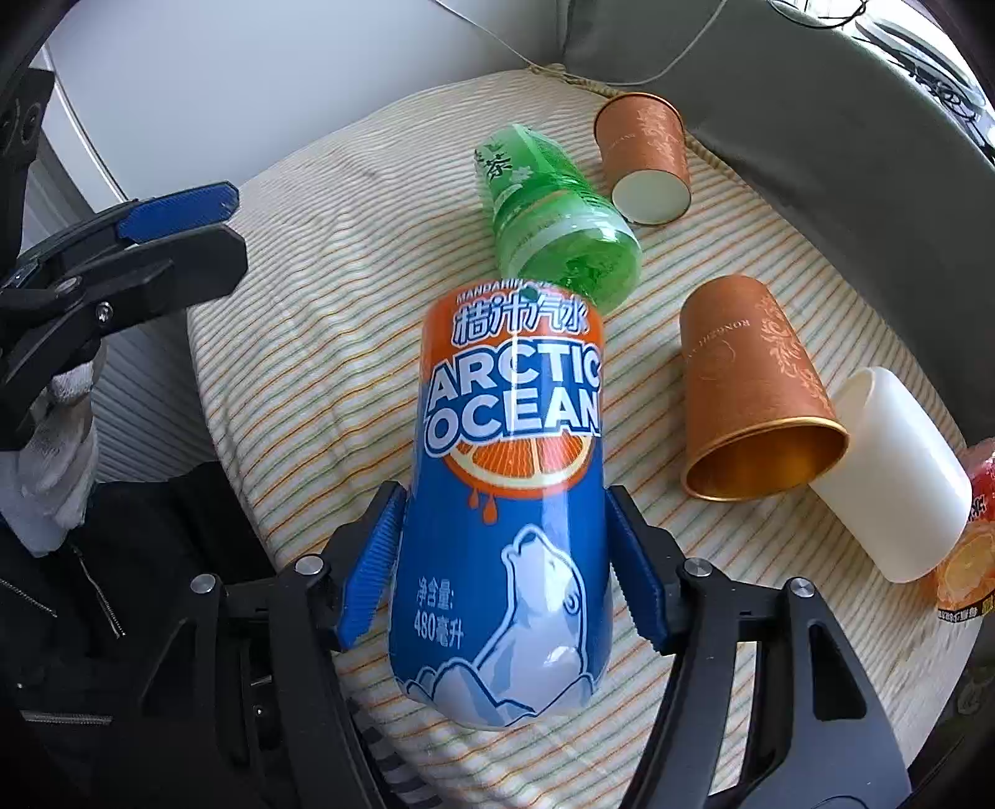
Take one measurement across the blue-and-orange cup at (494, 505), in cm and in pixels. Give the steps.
Actual size: about 5.4 cm
Edges: (407, 505), (605, 505)
Apparent size = 605 - 407 = 198 px
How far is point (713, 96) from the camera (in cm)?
24.8
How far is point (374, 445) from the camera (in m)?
0.162
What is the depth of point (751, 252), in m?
0.213
